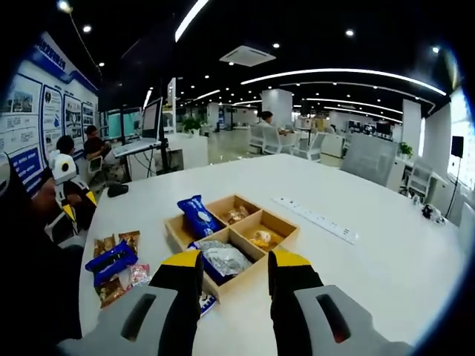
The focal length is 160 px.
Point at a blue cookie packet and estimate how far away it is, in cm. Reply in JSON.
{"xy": [203, 222], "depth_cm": 29.5}
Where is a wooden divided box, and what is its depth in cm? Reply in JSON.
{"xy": [238, 233], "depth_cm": 27.3}
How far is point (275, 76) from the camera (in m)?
3.809
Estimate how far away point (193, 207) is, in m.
0.310
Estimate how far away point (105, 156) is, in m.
1.893
